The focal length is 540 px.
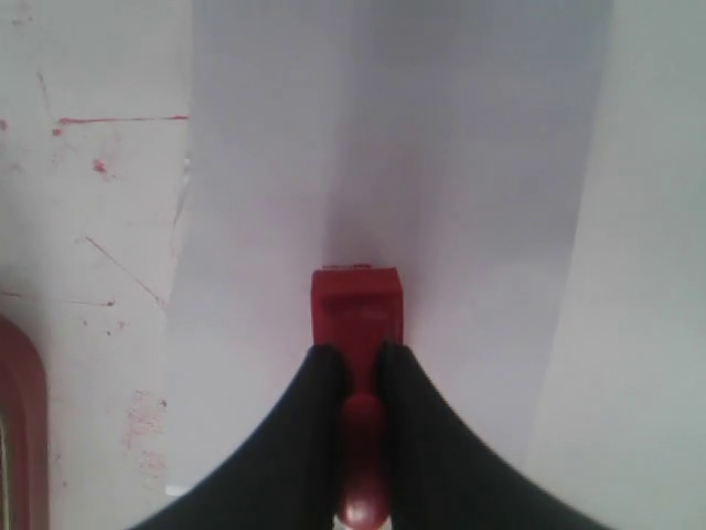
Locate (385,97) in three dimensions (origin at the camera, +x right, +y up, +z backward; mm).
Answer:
(9, 37, -141)

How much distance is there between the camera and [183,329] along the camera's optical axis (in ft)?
0.55

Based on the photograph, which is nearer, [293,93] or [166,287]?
[293,93]

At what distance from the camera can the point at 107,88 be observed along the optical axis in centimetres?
14.2

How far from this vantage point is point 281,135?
0.474 ft

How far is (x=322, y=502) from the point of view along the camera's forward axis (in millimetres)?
82

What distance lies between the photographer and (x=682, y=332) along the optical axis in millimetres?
161

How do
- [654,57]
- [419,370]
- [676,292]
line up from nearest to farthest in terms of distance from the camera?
[419,370] < [654,57] < [676,292]

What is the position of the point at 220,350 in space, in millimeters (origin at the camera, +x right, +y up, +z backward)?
(-41, -34, -169)

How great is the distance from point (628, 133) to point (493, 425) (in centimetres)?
9.6

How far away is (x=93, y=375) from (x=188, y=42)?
0.11m

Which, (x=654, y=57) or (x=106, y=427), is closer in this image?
(x=654, y=57)

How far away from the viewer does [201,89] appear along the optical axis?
0.14 meters

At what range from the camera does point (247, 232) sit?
154 millimetres

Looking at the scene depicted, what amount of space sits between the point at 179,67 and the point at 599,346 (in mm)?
142

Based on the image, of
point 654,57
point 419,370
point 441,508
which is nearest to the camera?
point 441,508

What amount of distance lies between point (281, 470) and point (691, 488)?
0.561ft

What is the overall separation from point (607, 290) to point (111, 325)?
14.7cm

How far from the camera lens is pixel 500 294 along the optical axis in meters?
0.16

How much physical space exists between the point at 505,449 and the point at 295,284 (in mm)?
88

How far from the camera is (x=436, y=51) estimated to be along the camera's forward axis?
13.7 centimetres

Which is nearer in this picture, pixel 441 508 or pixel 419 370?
pixel 441 508

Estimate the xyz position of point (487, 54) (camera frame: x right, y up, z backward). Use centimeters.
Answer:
(3.4, 4.7, -13.7)
